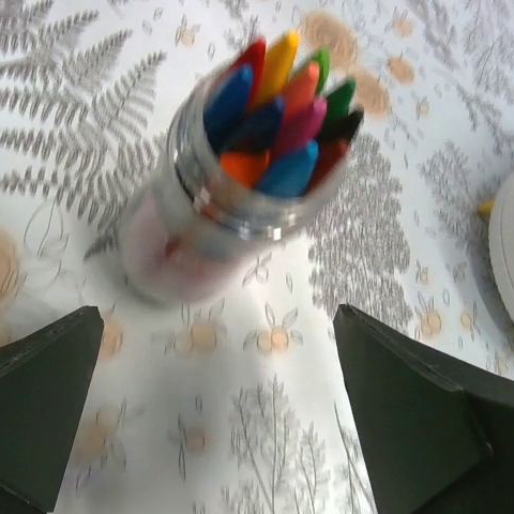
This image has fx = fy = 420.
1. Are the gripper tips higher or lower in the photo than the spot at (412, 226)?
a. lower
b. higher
a
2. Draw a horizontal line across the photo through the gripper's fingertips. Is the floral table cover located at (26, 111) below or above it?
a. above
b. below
a
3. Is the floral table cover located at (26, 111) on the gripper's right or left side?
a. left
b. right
a
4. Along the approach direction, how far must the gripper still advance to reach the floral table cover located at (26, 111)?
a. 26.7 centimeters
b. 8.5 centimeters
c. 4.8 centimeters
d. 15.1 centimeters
b
